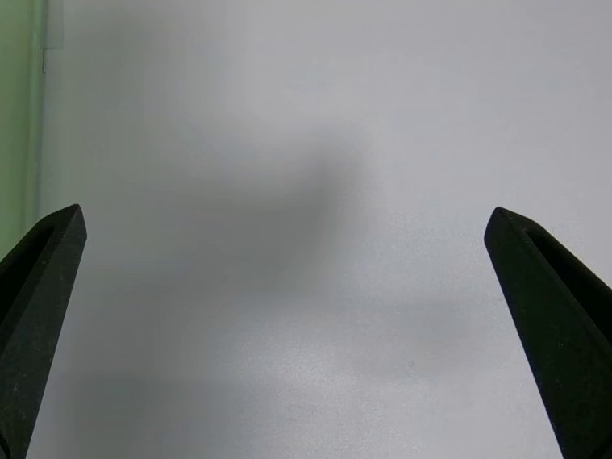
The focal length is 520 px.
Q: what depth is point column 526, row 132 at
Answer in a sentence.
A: Along the camera's viewing axis, point column 526, row 132 is 23.3cm out.
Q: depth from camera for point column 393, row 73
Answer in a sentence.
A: Measured from the camera, point column 393, row 73 is 22.7cm away.
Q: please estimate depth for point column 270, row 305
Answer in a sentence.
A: The estimated depth of point column 270, row 305 from the camera is 21.6cm.
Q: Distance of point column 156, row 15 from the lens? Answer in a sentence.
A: The camera's distance to point column 156, row 15 comes out to 21.4cm.
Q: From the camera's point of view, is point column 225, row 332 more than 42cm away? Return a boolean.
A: false
